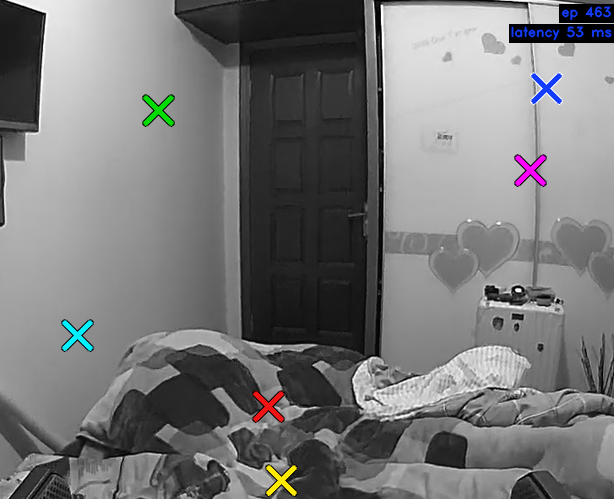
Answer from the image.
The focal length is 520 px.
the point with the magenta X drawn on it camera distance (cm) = 216
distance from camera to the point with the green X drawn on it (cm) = 245
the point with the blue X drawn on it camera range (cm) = 211
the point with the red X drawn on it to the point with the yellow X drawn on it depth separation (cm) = 26
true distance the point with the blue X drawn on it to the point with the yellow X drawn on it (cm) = 202
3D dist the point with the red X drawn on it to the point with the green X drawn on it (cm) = 178
